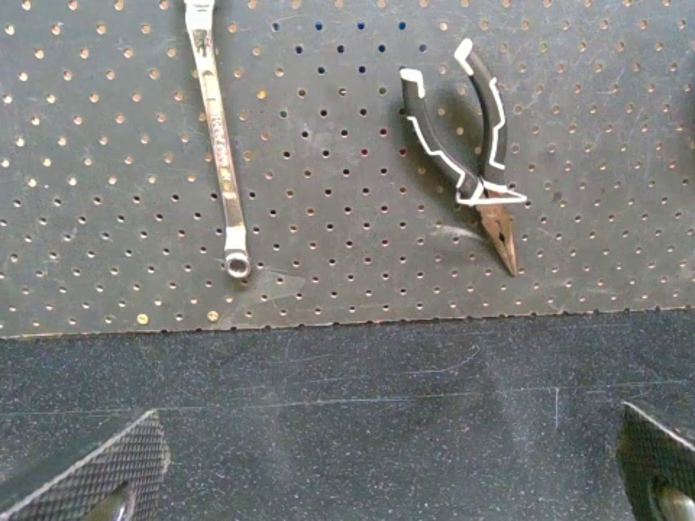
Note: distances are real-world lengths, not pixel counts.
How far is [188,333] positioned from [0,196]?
5.95 inches

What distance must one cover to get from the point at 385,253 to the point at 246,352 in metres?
0.12

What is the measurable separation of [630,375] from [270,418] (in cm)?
23.7

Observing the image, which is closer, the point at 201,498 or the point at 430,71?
the point at 201,498

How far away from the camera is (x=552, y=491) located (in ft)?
0.77

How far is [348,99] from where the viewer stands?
0.993 feet

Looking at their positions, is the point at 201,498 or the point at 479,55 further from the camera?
the point at 479,55

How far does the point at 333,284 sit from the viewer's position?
0.35 m

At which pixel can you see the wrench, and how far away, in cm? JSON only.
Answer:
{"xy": [220, 130], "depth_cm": 30.3}

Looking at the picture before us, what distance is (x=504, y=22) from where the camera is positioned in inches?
11.23

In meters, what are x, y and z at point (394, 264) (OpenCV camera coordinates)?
(0.035, 0.003, 0.345)

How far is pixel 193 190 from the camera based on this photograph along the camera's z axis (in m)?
0.32

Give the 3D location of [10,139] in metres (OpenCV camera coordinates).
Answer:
(-0.213, -0.077, 0.310)

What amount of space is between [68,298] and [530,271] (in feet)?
1.12

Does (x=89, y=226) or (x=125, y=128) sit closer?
(x=125, y=128)

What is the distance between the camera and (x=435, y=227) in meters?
0.34

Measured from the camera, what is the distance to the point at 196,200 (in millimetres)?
326

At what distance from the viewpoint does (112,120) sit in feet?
1.00
